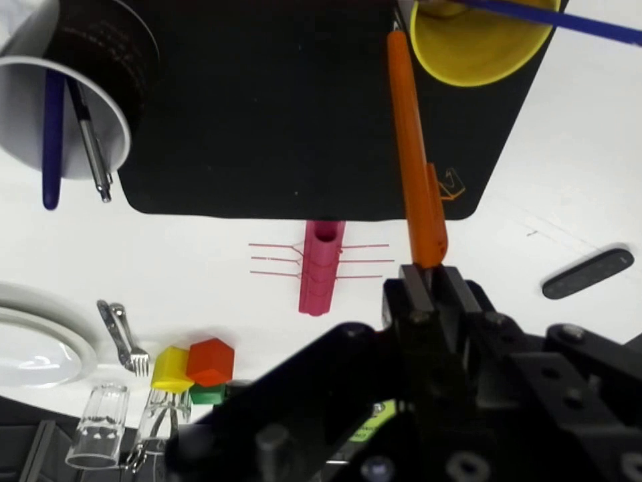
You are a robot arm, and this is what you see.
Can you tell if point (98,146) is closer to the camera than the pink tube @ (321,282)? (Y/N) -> Y
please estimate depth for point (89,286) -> Close to 58.8 cm.
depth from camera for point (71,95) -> Around 32.4 cm.
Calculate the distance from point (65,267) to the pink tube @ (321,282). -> Roughly 30.4 cm in a straight line.
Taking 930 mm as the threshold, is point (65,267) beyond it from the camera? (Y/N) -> N
